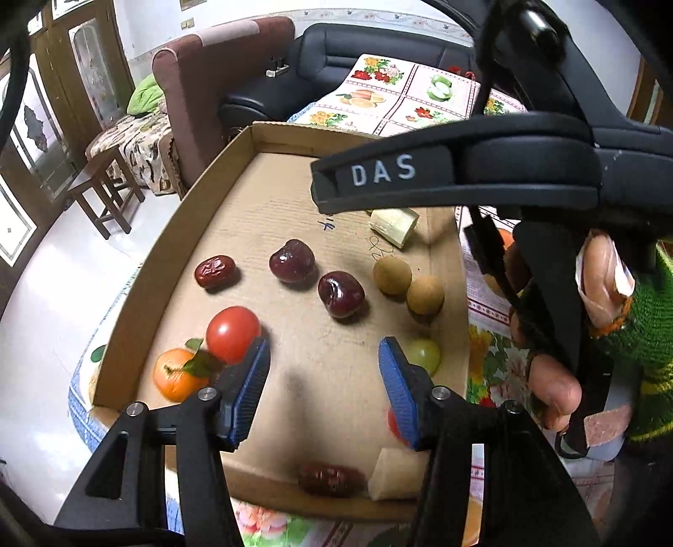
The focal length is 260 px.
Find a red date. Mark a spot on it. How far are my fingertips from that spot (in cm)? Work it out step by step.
Where the fingertips would meet: pixel (323, 343), depth: about 13.1 cm
Red date: pixel (215, 272), depth: about 16.7 cm
Forward = object depth - fingertip depth = 16.7 - 13.1 = 3.6 cm
Right of the fingertips: about -7.4 cm
Down from the fingertips: about -3.8 cm
Distance = sqrt(forward^2 + right^2 + down^2) = sqrt(3.6^2 + (-7.4)^2 + (-3.8)^2) = 9.1 cm
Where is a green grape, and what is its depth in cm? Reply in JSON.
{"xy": [424, 356], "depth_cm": 14.1}
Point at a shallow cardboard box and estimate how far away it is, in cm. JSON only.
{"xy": [139, 286], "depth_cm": 14.3}
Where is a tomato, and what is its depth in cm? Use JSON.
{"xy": [232, 333], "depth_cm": 13.3}
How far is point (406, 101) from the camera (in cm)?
36.3
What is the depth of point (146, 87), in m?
1.360
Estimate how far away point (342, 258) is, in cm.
19.5
